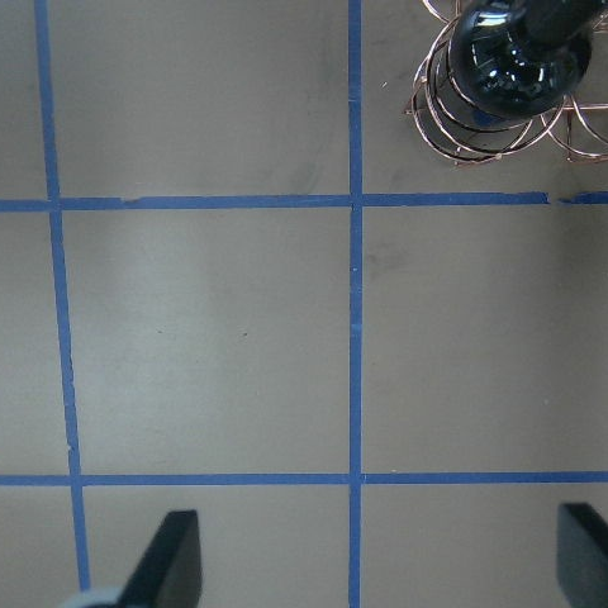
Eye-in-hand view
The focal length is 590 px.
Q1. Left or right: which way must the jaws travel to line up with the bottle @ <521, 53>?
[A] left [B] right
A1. B

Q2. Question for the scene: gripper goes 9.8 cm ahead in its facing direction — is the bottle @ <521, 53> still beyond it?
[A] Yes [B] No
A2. A

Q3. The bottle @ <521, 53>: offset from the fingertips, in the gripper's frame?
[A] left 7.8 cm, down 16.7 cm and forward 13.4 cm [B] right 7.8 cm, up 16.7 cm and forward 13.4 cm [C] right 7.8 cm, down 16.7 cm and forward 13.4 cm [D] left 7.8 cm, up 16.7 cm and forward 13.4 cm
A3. B

